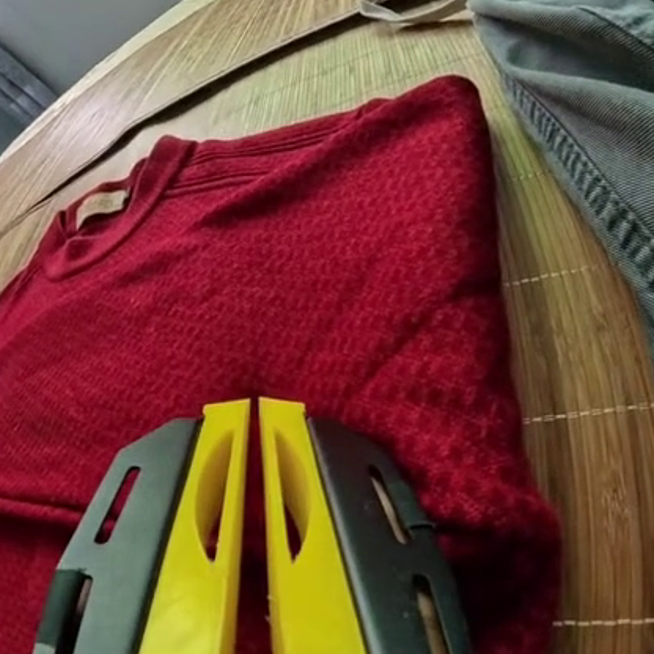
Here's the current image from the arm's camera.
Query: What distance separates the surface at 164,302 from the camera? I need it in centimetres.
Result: That's 23.8 centimeters.
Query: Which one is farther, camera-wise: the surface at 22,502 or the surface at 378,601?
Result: That would be the surface at 22,502.
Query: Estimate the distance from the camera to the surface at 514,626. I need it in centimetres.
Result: Roughly 9.3 centimeters from the viewpoint.
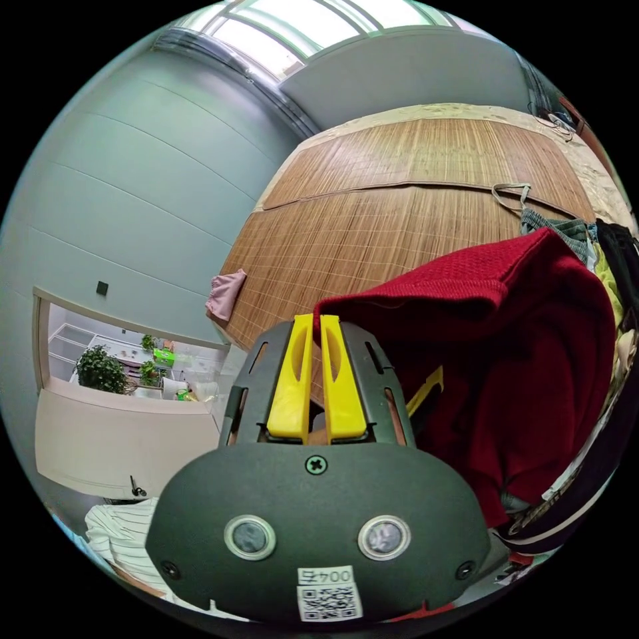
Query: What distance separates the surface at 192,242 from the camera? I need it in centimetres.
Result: That's 138.1 centimeters.
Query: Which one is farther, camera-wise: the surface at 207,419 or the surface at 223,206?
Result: That would be the surface at 207,419.
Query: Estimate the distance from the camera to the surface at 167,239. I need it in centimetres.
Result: Roughly 119.9 centimeters from the viewpoint.
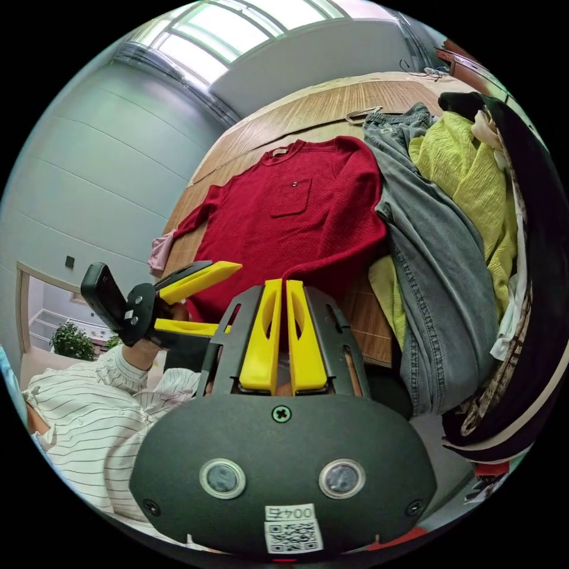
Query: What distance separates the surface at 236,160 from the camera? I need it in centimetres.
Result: That's 74.0 centimeters.
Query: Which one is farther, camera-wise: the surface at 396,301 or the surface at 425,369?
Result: That would be the surface at 396,301.
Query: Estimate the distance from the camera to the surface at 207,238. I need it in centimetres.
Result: Roughly 60.8 centimeters from the viewpoint.
